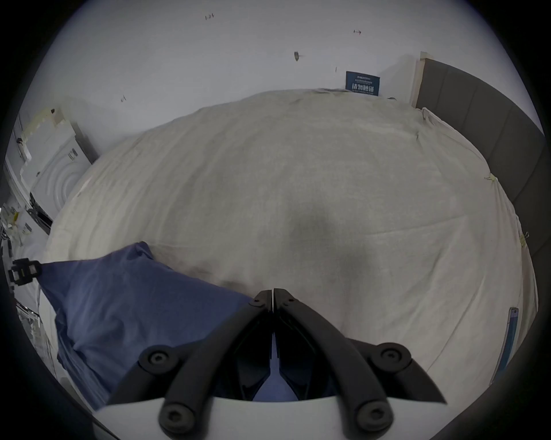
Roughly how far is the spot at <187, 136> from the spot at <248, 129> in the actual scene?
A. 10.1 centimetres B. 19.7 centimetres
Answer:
B
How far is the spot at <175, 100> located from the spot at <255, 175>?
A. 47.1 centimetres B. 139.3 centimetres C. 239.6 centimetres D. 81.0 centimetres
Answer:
D
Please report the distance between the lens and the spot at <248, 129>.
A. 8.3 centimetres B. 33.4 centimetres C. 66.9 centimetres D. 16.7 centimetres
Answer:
B
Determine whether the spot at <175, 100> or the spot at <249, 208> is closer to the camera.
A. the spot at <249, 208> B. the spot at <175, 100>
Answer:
A
